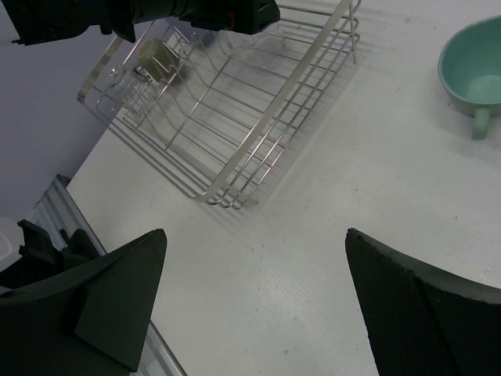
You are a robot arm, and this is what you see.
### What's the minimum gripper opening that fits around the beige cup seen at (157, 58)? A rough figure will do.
roughly 7 cm

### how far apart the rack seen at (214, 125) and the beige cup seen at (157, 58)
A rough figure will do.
roughly 17 cm

